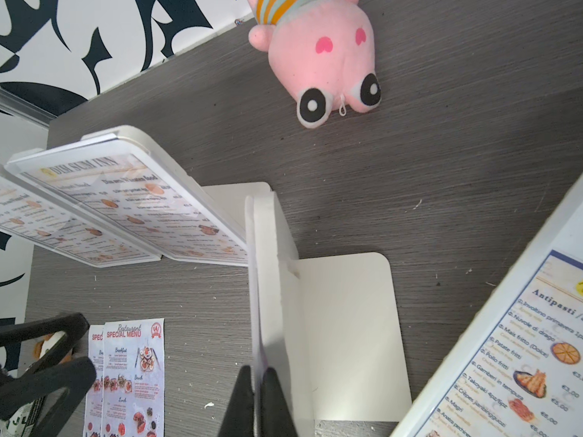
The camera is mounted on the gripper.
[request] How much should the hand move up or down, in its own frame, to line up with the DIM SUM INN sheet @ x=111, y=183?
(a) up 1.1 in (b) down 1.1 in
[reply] (a)
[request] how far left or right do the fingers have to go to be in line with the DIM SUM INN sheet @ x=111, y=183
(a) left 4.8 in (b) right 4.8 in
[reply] (a)
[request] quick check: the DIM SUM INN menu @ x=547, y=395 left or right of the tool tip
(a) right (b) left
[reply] (a)
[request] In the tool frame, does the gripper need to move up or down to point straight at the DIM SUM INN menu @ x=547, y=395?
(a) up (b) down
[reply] (b)
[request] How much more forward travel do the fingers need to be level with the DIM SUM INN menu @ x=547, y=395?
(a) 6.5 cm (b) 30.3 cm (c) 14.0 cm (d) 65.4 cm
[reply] (a)
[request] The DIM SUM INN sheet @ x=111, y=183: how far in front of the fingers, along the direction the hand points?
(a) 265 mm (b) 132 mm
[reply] (b)
